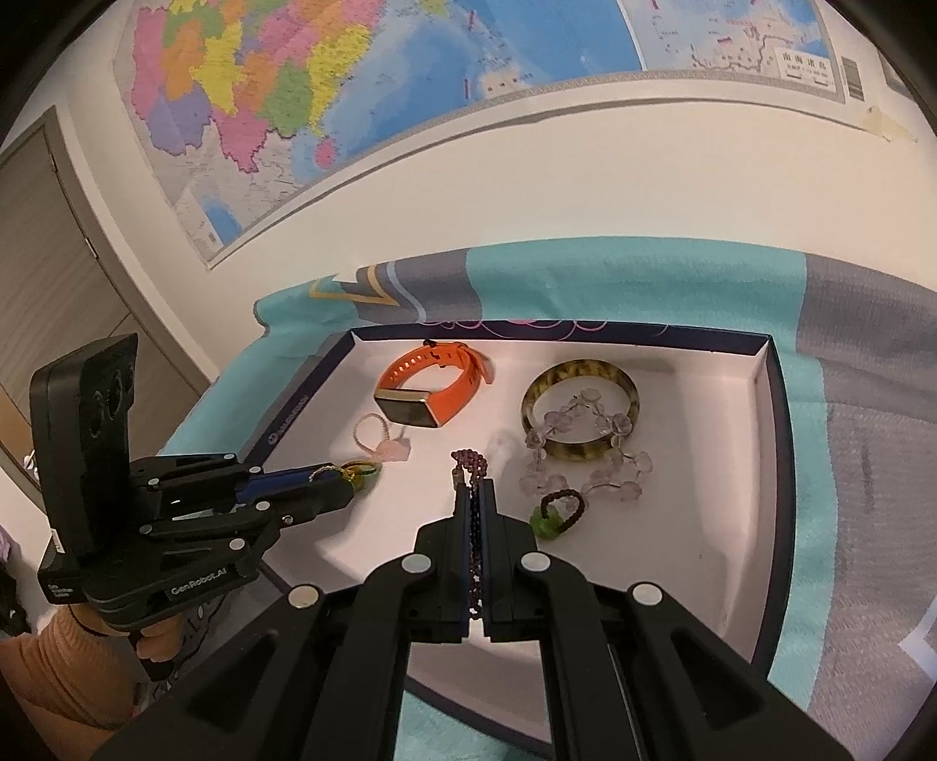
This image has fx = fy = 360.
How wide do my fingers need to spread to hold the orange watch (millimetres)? 67 mm or so.
